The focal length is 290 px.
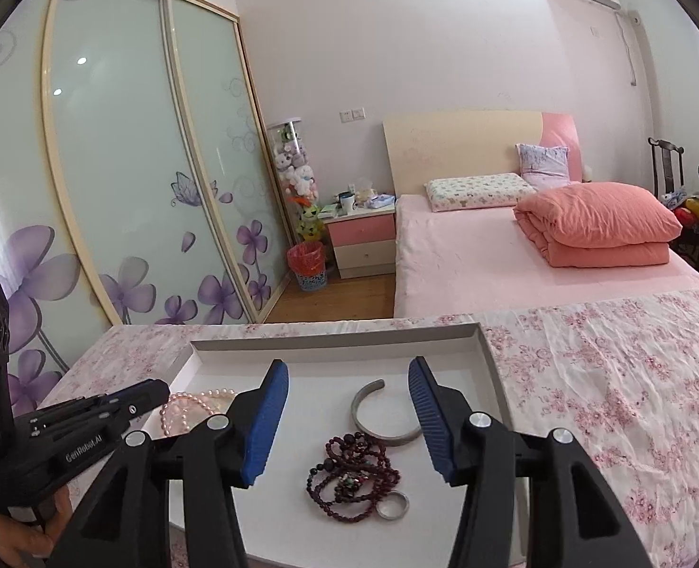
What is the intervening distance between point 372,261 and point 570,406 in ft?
5.953

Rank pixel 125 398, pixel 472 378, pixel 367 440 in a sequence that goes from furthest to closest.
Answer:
pixel 472 378 → pixel 367 440 → pixel 125 398

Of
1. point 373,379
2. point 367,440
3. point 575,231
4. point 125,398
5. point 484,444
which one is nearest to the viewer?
point 484,444

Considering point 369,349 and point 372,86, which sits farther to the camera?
point 372,86

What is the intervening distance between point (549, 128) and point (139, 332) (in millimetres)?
2454

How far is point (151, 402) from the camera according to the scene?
154 millimetres

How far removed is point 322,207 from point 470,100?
1365 millimetres

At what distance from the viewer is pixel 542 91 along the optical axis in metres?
1.448

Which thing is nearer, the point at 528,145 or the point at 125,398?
the point at 125,398

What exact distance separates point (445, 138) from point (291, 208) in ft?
4.024

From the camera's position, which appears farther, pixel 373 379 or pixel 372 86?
pixel 372 86

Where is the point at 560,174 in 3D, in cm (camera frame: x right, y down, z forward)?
(144.6, -76.1, 152.4)

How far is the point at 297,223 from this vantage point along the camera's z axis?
84.23 inches

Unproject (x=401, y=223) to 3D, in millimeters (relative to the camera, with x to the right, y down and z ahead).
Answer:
(285, -333, 1558)

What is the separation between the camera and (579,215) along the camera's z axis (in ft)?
2.511

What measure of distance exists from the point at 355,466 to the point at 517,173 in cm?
216.3

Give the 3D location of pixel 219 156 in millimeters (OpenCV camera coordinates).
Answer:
(-759, -752, 1478)

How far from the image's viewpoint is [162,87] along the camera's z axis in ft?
3.240

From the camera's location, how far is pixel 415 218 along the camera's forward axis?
5.121 ft

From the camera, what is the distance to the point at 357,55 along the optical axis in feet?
5.277

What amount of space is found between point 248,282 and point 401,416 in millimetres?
1628

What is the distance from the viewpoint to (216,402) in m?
0.255

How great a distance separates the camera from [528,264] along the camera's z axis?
93.7cm
